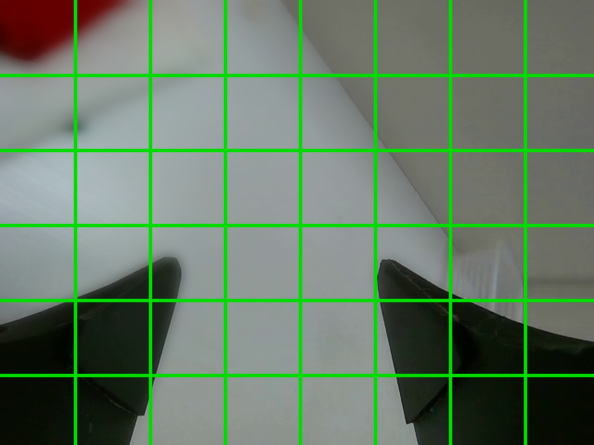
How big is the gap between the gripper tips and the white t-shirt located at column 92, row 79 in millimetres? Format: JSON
{"estimate_mm": 169}
